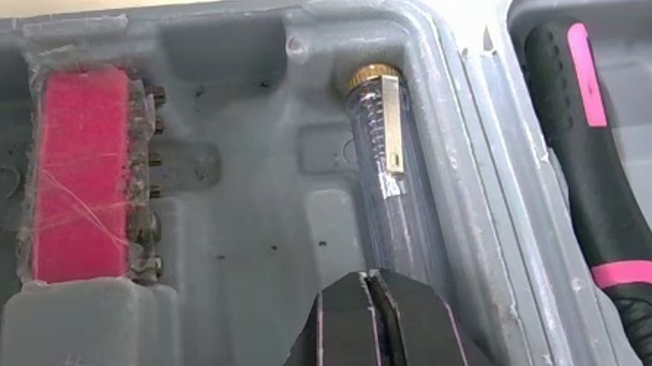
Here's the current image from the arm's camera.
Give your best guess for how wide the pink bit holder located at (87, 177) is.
1.7 centimetres.
